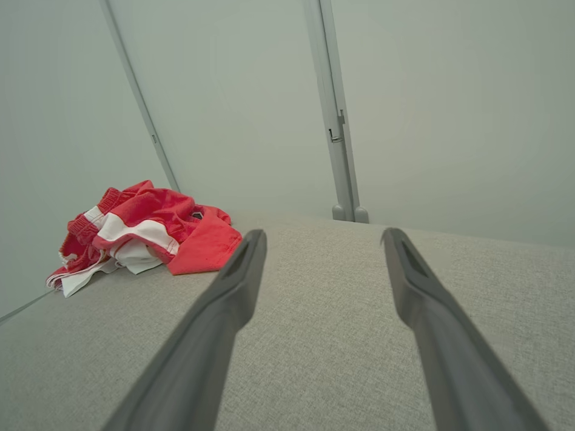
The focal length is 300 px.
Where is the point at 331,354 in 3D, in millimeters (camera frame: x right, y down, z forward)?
(34, 105, 225)

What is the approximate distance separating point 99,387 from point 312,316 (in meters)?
0.19

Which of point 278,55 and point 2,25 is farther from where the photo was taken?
point 2,25

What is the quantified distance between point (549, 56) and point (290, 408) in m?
0.56

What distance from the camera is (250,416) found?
0.660 feet

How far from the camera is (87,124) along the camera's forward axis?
43.05 inches

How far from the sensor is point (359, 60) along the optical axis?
0.60 m

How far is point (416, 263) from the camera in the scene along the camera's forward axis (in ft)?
0.29

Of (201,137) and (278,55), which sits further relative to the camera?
(201,137)

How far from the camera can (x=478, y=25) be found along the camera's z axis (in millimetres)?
440

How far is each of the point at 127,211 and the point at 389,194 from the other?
0.53 metres

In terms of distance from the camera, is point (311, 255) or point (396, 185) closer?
point (311, 255)

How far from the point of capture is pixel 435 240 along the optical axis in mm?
349

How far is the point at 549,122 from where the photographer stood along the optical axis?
1.402 ft

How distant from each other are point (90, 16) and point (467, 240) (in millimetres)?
1332

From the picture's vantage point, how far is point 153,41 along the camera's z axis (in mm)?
1015

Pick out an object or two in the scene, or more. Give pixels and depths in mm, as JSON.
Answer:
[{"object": "metal post", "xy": [336, 119], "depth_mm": 696}]

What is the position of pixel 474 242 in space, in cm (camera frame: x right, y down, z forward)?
(21.6, 3.2, 32.6)
